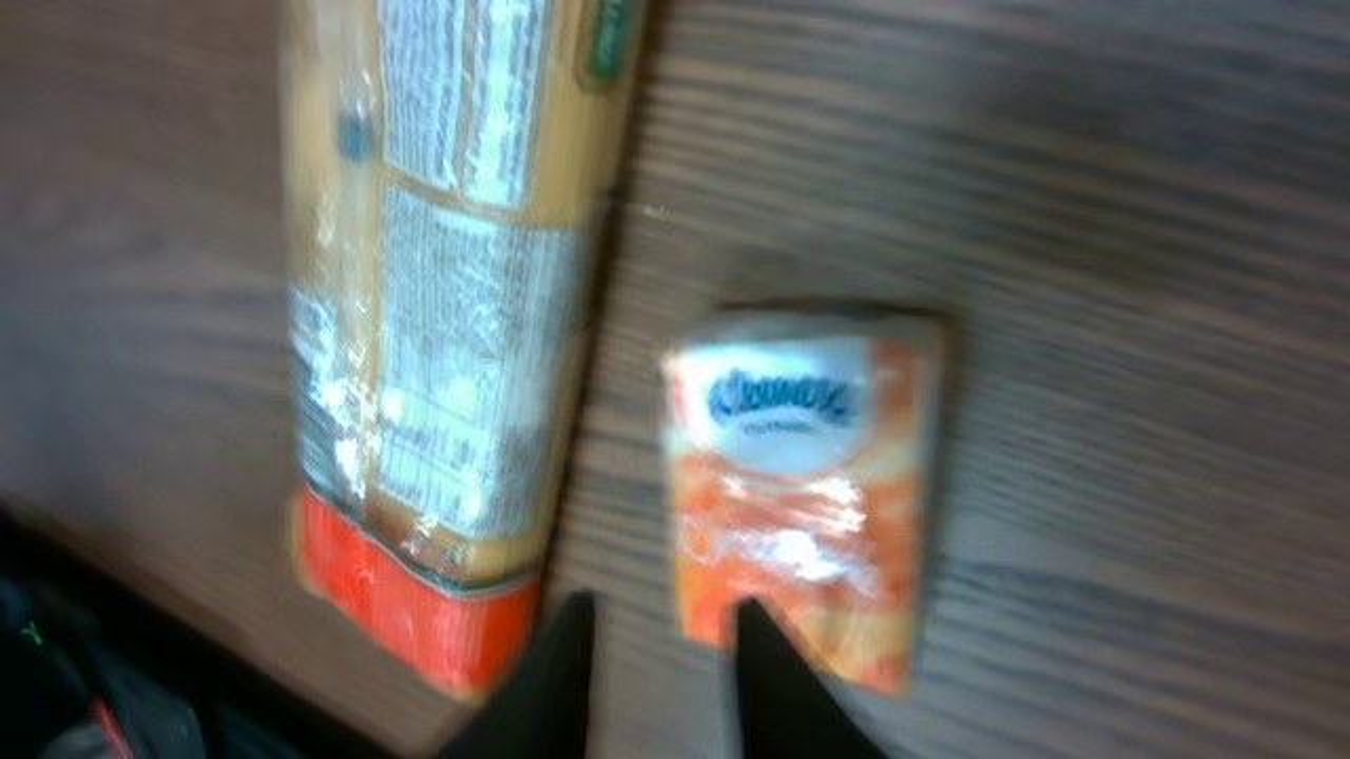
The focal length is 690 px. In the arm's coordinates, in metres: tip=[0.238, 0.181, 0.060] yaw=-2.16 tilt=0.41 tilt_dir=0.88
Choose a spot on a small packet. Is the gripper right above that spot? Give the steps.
Small packet: at (798, 382)
Going straight down, the gripper lands at: (755, 487)
Error right in the image ≈ 0.006 m
Error up in the image ≈ 0.022 m
Image right, in the arm's axes = (cos(yaw), sin(yaw)) = (cos(-2.16), sin(-2.16)) = (-0.556, -0.831)
Image up, in the arm's axes = (-sin(yaw), cos(yaw)) = (0.831, -0.556)
Move = error right × image right + error up × image up = 0.006 × (-0.556, -0.831) + 0.022 × (0.831, -0.556) = (0.015, -0.017) m
Goal = tip + move = (0.238, 0.181) + (0.015, -0.017) = (0.253, 0.164) m
Length of the move = √(0.015² + (-0.017)²) = 0.023 m
Lined up (within 0.02 m)? 0.023 ≥ 0.02, so no
